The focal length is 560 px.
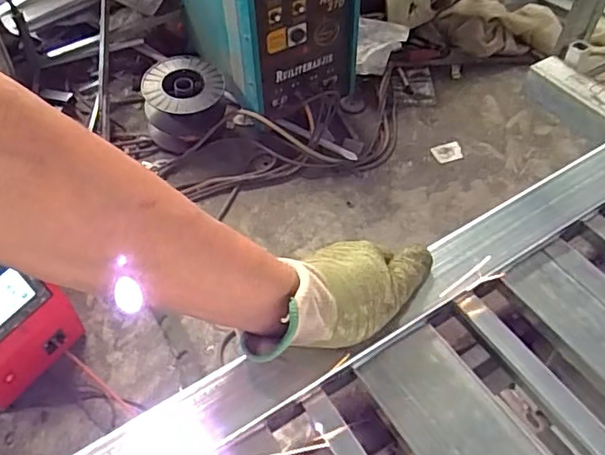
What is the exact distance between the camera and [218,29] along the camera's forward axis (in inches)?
66.55

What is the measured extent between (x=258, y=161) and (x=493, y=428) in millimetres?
1437

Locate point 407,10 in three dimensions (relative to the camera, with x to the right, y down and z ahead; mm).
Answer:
(398, -825, 2108)

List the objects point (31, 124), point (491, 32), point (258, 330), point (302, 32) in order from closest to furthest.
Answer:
1. point (31, 124)
2. point (258, 330)
3. point (302, 32)
4. point (491, 32)

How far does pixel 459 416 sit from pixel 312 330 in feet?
0.432

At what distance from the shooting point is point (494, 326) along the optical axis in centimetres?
51.3

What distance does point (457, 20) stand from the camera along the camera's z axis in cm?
214.9

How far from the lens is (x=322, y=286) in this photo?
0.438 meters

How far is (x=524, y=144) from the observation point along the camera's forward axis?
6.223ft

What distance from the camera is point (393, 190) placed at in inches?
69.99

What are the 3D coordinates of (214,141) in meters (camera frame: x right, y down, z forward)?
(-0.295, -0.289, 1.859)

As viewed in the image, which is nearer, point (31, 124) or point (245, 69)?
point (31, 124)

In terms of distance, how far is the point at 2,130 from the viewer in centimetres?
26.2

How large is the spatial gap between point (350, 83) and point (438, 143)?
348 millimetres

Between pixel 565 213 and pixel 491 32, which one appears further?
pixel 491 32

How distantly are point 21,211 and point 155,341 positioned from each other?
122.3 cm

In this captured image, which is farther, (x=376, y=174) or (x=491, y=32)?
(x=491, y=32)

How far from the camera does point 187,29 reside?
1.995m

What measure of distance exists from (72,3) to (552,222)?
6.683ft

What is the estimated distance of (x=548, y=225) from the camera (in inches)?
21.56

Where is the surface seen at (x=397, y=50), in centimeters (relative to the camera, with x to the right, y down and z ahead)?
(33.8, -63.7, 200.8)

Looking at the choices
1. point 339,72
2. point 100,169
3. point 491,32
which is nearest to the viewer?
point 100,169

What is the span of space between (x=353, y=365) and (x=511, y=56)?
6.610 feet
